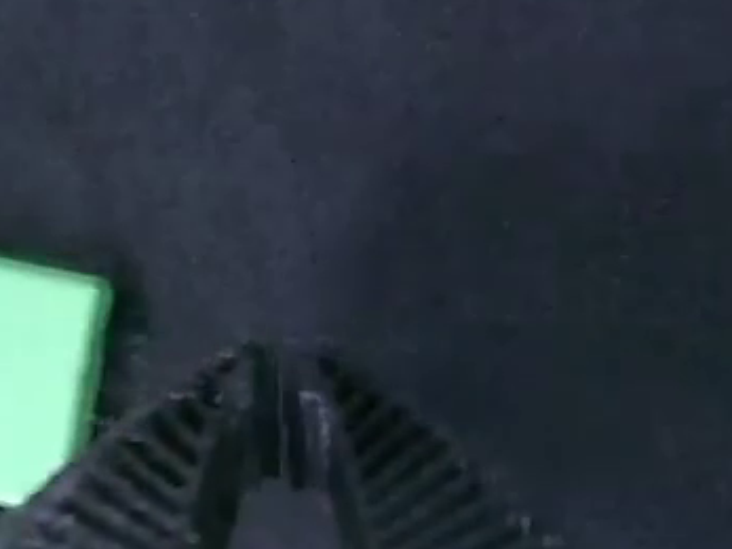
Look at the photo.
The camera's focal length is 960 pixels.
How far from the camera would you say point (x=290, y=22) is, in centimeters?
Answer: ~14.1 cm
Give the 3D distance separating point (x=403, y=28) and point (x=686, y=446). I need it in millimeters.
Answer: ~74 mm
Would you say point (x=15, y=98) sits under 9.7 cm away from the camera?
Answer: nope
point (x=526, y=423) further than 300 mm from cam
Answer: nope
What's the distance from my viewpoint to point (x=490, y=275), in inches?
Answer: ~5.6 in
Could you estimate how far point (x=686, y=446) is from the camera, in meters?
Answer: ~0.143 m
